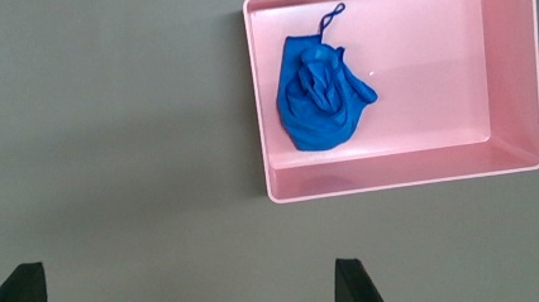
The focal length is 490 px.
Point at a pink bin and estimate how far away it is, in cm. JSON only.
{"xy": [443, 39], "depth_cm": 63.7}
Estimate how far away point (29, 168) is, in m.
0.67
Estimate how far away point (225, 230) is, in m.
0.68
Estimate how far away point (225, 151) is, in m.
0.66
